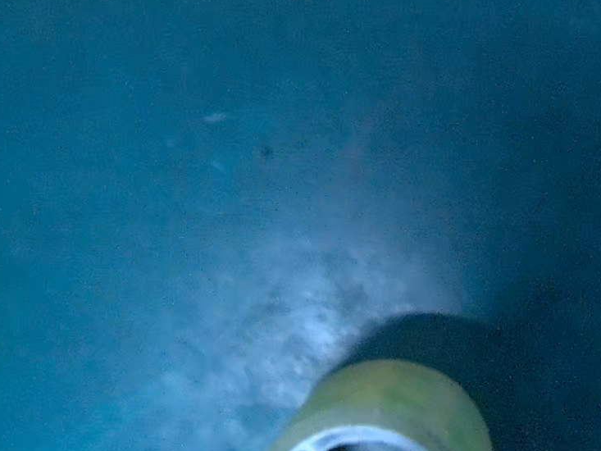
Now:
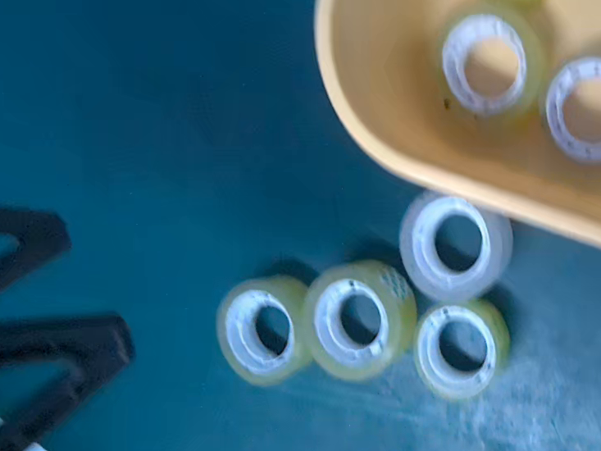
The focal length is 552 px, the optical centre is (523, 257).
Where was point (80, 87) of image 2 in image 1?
out of view
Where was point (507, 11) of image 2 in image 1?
out of view
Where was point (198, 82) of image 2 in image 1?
out of view
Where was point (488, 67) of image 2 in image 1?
out of view
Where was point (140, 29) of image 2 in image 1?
out of view
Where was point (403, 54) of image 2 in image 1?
out of view
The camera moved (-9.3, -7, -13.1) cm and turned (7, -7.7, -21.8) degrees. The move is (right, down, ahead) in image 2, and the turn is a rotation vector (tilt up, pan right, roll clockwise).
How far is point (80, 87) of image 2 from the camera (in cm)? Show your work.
In image 1: out of view, so can't triangulate
Depth ≈ 29.4 cm
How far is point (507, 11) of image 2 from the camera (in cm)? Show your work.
In image 1: out of view, so can't triangulate
Depth ≈ 22.7 cm
